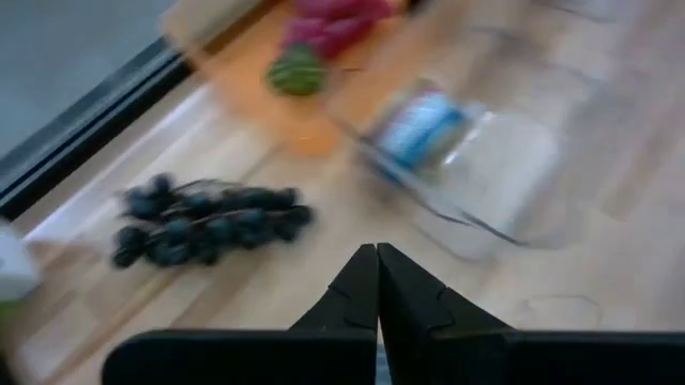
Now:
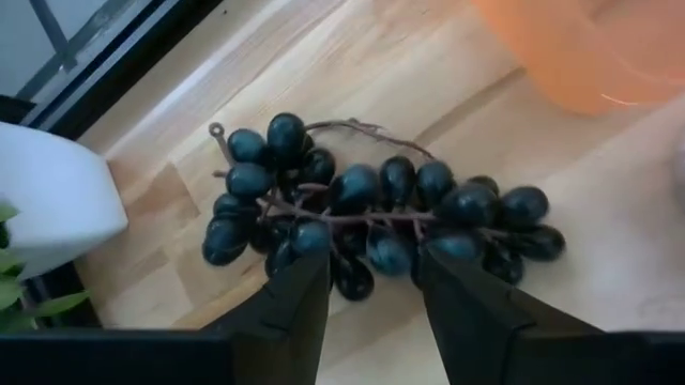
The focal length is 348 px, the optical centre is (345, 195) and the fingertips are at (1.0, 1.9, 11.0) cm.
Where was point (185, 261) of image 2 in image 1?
[91, 293]
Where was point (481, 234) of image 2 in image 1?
[265, 212]
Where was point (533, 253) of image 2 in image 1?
[295, 220]
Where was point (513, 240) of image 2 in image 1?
[284, 215]
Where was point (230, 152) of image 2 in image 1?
[129, 199]
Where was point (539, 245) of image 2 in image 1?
[297, 214]
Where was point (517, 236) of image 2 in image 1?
[286, 213]
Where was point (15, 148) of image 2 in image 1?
out of view
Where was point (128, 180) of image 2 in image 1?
[46, 250]
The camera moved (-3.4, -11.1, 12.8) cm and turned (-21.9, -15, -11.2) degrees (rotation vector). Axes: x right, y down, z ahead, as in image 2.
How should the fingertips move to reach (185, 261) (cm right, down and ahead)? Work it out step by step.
Same point in image 1: (91, 293)
Lens distortion: small
Without the rotation = (91, 293) rotated by (21.9, 15, 11.2) degrees = (212, 118)
Shift in y = 118 - 261 = -143 px
Pixels from centre = 118 - 195 = -77 px
Depth = (focal length * move down - pixels from centre * move ahead) / shift = (348 * (-11.1) - (-77) * 12.8) / (-143) = (-3862.8 - (-985.6)) / (-143) = -2877.2 / (-143) = 20.1 cm
Right of the camera = (x - centre x) * depth / focal length = (185 - 345) * 20.1 / 348 = -9.2 cm
Down from the camera = (y - centre y) * depth / focal length = (261 - 195) * 20.1 / 348 = 3.8 cm
From the fingertips = (right, down, depth) - fingertips = (-9.2, 3.8, 20.1) - (1.0, 1.9, 11.0) = (-10.2, 1.9, 9.1) cm
If I closed now, would that point be between the fingertips? no
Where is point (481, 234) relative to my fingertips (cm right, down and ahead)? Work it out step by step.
Same point in image 1: (265, 212)
Lens distortion: small
Without the rotation = (265, 212) rotated by (21.9, 15, 11.2) degrees = (368, 68)
Shift in y = 68 - 234 = -166 px
Pixels from centre = 68 - 195 = -127 px
Depth = (focal length * move down - pixels from centre * move ahead) / shift = (348 * (-11.1) - (-127) * 12.8) / (-166) = (-3862.8 - (-1625.6)) / (-166) = -2237.2 / (-166) = 13.5 cm
Right of the camera = (x - centre x) * depth / focal length = (481 - 345) * 13.5 / 348 = 5.3 cm
Down from the camera = (y - centre y) * depth / focal length = (234 - 195) * 13.5 / 348 = 1.5 cm
From the fingertips = (right, down, depth) - fingertips = (5.3, 1.5, 13.5) - (1.0, 1.9, 11.0) = (4.3, -0.4, 2.5) cm
If I closed now, would that point be between the fingertips? no
